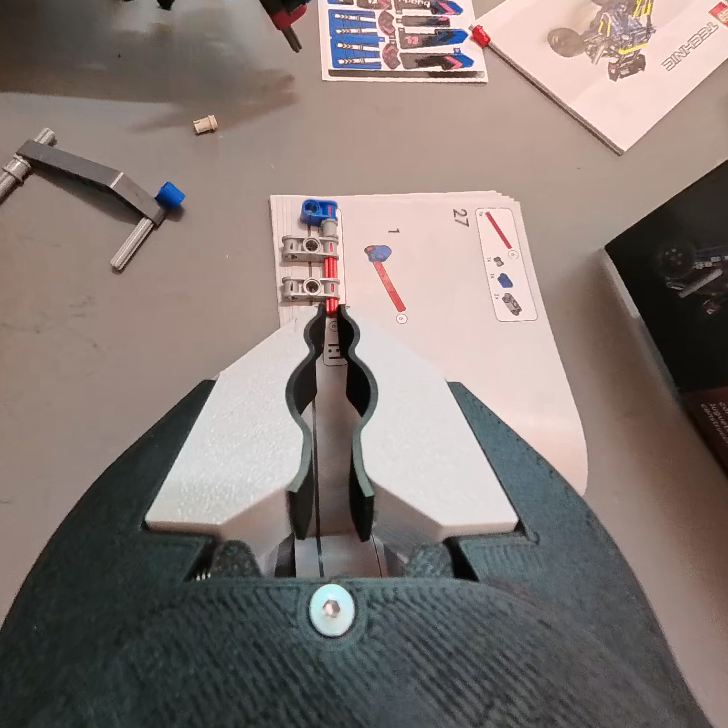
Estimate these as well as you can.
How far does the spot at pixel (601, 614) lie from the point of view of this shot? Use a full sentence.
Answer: The photo places the spot at pixel (601, 614) at a depth of 2.3 in.
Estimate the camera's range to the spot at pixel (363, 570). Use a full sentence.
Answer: The z-distance from the camera to the spot at pixel (363, 570) is 5.3 in.
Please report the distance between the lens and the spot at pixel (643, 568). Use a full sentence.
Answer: The spot at pixel (643, 568) has a depth from the camera of 6.0 in.
